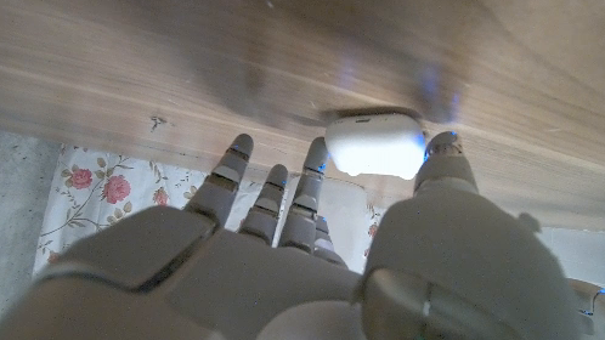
Going straight from the case @ [375, 143] to the spot at pixel [594, 157] covers 0.133 meters.
The spot at pixel [90, 196] has a depth from the camera of 0.707 meters.
The distance separating the spot at pixel [51, 49] and the spot at pixel [106, 164] is roughly 0.653 meters.
